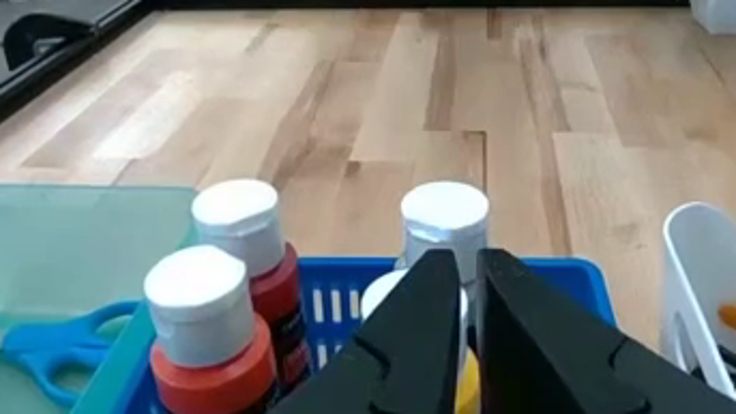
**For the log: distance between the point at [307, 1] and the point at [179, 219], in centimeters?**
Roughly 48.6 cm.

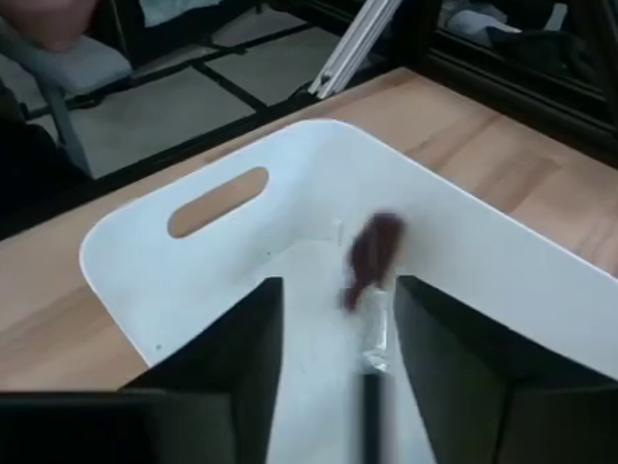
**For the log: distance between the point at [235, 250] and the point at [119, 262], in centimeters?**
Roughly 6.5 cm.

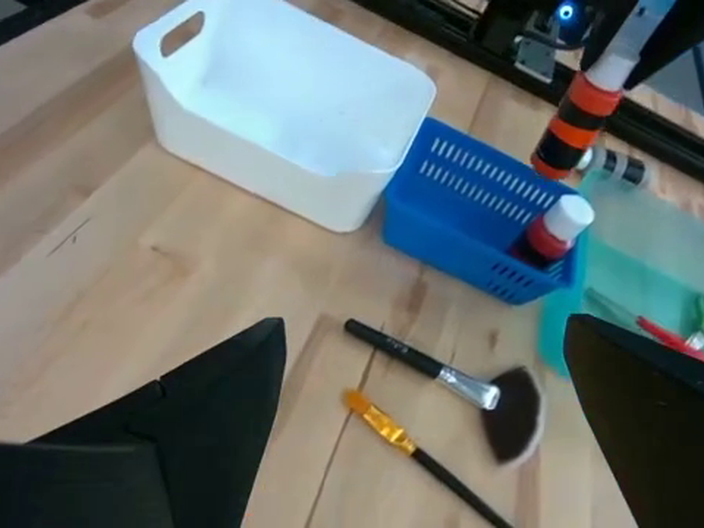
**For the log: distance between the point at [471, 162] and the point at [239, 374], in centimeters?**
Roughly 36.8 cm.

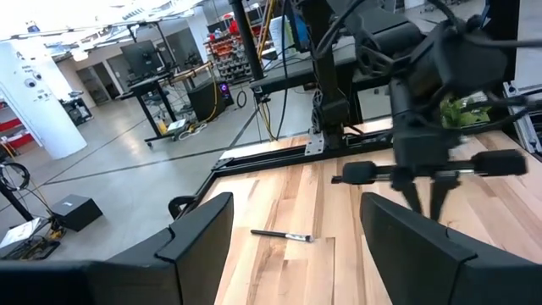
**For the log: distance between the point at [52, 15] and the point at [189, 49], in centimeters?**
Roughly 230.3 cm.

